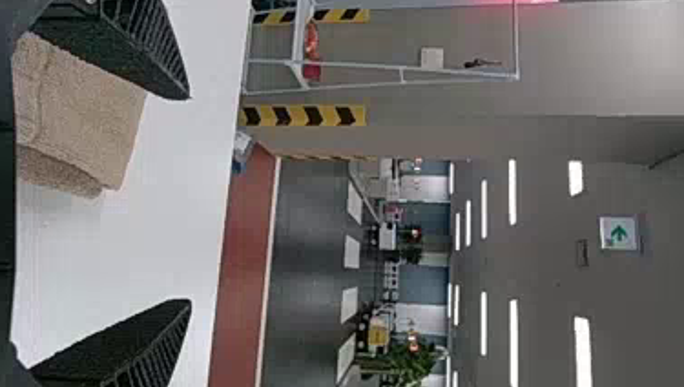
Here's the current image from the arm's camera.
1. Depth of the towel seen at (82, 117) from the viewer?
12.0 in
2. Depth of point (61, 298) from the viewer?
12.3 in
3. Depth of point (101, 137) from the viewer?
12.6 in
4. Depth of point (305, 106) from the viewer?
91.4 in
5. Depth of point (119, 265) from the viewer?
14.8 in
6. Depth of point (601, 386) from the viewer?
129.5 in
